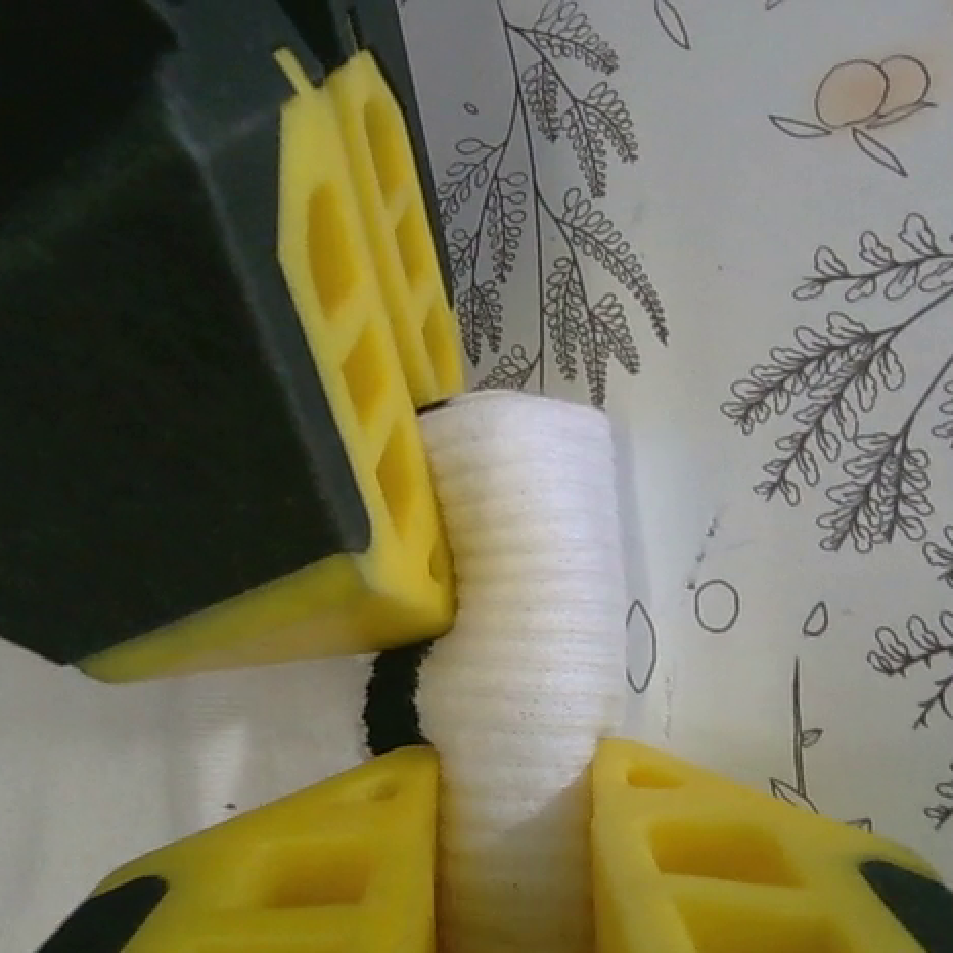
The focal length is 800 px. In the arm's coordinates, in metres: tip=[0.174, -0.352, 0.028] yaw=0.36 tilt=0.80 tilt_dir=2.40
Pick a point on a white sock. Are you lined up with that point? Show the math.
White sock: at (530, 553)
Spot straight below the gripper: (511, 783)
Offset right in the image: about 0.009 m
Offset up in the image: about 0.026 m
Image right, in the arm's axes = (cos(yaw), sin(yaw)) = (cos(0.36), sin(0.36)) = (0.936, 0.352)
Image up, in the arm's axes = (-sin(yaw), cos(yaw)) = (-0.352, 0.936)
Move = offset right * image right + offset up * image up = 0.009 * (0.936, 0.352) + 0.026 * (-0.352, 0.936) = (-0.001, 0.028) m
New position = tip + move = (0.174, -0.352) + (-0.001, 0.028) = (0.173, -0.324) m
Distance to move = sqrt((-0.001)^2 + 0.028^2) = 0.028 m
Lined up (within 0.02 m)? 0.028 >= 0.02, so no
